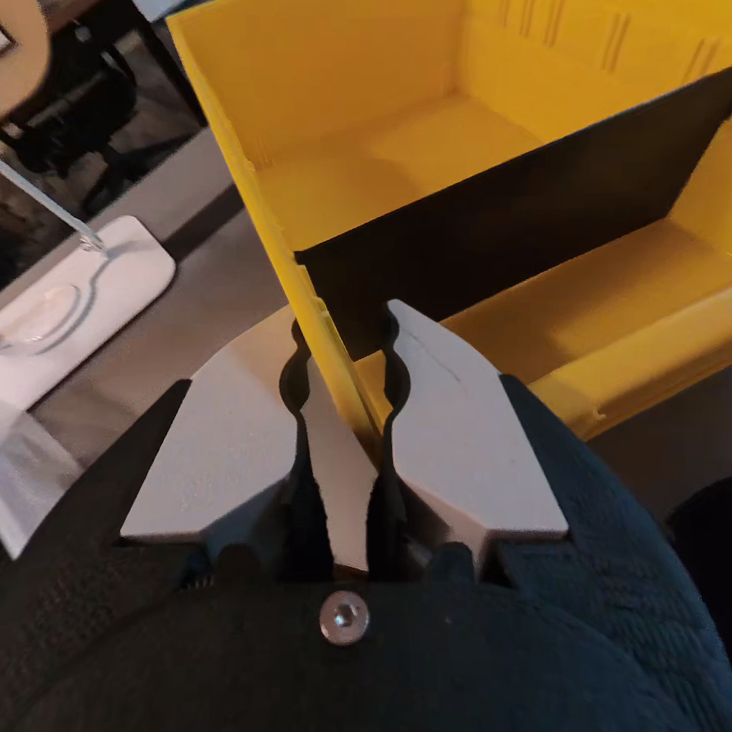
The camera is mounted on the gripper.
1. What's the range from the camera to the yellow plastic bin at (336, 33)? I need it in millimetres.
260mm
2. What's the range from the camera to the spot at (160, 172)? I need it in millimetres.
446mm
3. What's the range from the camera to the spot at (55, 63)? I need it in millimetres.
1097mm
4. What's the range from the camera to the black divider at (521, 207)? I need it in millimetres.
168mm
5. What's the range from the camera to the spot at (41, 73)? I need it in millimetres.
240mm
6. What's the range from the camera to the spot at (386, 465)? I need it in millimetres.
75mm
